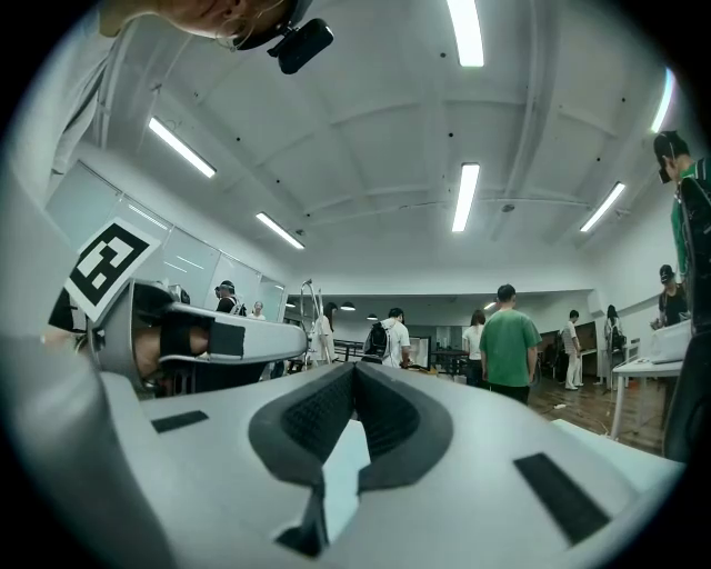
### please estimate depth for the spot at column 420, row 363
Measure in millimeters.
The spot at column 420, row 363 sits about 2051 millimeters away.

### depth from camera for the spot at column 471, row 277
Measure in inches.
It's 118.8 inches away.

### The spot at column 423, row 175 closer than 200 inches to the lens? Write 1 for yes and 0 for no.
1

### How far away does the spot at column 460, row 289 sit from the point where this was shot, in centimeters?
304.7 centimeters or so.

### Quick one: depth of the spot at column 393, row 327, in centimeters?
Close to 191.2 centimeters.

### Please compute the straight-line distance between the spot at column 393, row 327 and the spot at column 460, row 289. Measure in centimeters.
Best guess: 207.1 centimeters.

